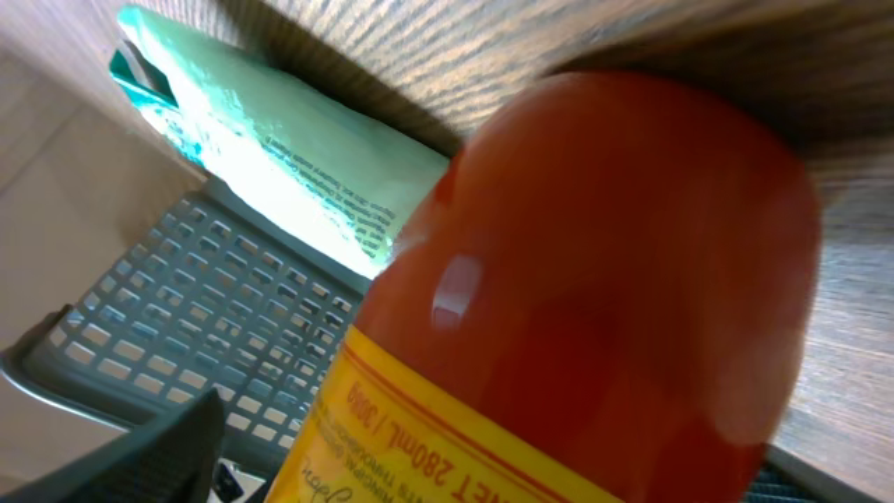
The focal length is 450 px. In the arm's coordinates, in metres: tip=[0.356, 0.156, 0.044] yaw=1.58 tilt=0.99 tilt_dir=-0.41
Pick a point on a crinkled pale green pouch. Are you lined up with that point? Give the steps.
Crinkled pale green pouch: at (330, 173)
Going straight down, the gripper lands at: (570, 200)
Offset right in the image: about -0.055 m
Offset up in the image: about -0.004 m
Image right, in the arm's axes = (cos(yaw), sin(yaw)) = (cos(1.58), sin(1.58)) = (-0.009, 1.000)
Image up, in the arm's axes = (-sin(yaw), cos(yaw)) = (-1.000, -0.009)
Move = offset right * image right + offset up * image up = -0.055 * (-0.009, 1.000) + (-0.004) * (-1.000, -0.009) = (0.004, -0.055) m
Target = tip + move = (0.356, 0.156) + (0.004, -0.055) = (0.360, 0.101) m
Distance to move = sqrt(0.004^2 + (-0.055)^2) = 0.055 m
Lined up (within 0.02 m)? 0.055 >= 0.02, so no
